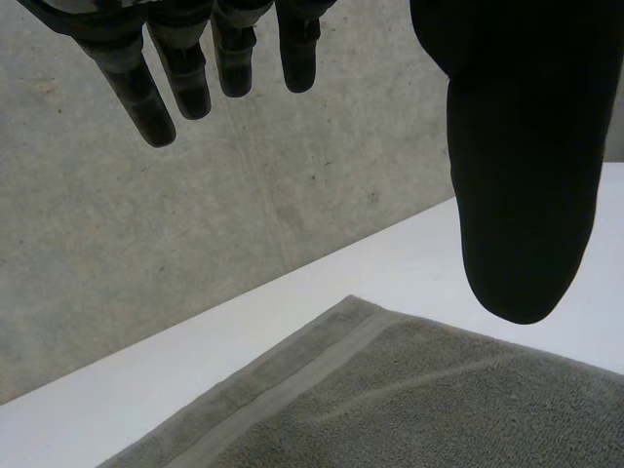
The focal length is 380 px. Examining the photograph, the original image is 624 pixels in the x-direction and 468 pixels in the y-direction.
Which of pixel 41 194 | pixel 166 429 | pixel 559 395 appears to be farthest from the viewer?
pixel 41 194

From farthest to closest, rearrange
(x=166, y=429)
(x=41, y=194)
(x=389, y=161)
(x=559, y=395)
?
(x=389, y=161), (x=41, y=194), (x=166, y=429), (x=559, y=395)

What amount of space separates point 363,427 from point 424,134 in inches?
25.19

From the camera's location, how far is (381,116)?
0.752m

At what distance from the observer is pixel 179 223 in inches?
25.06

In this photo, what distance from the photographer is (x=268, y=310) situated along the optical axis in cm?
59.7

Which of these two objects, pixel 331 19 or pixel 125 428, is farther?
pixel 331 19

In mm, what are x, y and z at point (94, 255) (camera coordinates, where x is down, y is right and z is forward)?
(29, -342, 595)

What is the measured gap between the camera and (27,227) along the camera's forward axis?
55.4 cm

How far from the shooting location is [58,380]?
59.7 cm

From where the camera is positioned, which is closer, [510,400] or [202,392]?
[510,400]

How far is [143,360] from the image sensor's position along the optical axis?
57.4 centimetres

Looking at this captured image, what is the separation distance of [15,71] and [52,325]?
0.369m

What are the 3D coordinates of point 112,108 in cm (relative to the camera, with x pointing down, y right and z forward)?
(-19.3, -30.1, 57.0)

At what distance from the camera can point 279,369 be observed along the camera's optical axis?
1.424ft

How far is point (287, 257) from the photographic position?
724 millimetres

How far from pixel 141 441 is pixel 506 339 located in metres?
0.383

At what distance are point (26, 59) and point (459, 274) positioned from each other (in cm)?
65.9

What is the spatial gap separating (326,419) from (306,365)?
9.1cm

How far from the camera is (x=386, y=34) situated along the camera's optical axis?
2.379 feet

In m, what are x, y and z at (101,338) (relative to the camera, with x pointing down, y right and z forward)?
(0.166, -0.344, 0.619)

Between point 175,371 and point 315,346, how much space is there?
201 millimetres

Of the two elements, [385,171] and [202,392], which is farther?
[385,171]
